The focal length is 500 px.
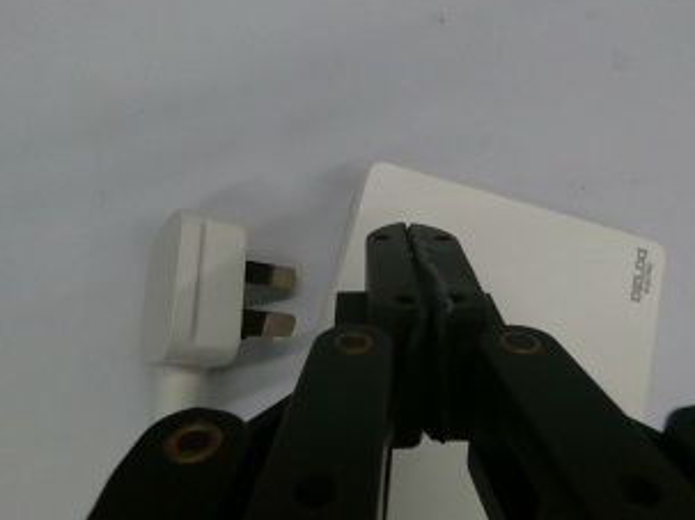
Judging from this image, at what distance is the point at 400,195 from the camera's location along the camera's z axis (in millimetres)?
131

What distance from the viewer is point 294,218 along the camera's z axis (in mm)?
153

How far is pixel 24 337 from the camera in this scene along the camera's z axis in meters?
0.142

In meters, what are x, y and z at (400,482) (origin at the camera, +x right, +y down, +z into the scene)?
(0.013, 0.052, 0.116)

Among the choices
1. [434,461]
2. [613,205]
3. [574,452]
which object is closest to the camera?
[574,452]

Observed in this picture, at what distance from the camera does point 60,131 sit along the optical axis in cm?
15.4

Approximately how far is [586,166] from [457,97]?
0.049 meters

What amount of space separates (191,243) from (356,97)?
79 mm

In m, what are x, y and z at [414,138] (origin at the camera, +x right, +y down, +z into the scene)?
(0.022, -0.039, 0.161)

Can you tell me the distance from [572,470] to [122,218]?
0.455 ft

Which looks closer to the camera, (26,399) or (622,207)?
(26,399)

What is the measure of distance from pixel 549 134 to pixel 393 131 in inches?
2.08

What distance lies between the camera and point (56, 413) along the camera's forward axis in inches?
5.48

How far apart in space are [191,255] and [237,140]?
57 millimetres

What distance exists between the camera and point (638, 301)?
12.8cm

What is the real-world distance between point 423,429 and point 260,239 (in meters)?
0.085

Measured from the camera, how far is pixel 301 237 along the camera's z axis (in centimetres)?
15.2

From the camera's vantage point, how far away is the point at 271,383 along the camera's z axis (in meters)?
0.144

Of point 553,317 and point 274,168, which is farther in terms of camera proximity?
point 274,168

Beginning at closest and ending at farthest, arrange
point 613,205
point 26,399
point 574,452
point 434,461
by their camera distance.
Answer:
point 574,452 < point 434,461 < point 26,399 < point 613,205

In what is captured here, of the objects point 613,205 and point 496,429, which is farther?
point 613,205

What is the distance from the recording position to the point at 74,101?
157mm

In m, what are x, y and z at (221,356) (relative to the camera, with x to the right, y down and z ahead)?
(-0.028, 0.022, 0.114)
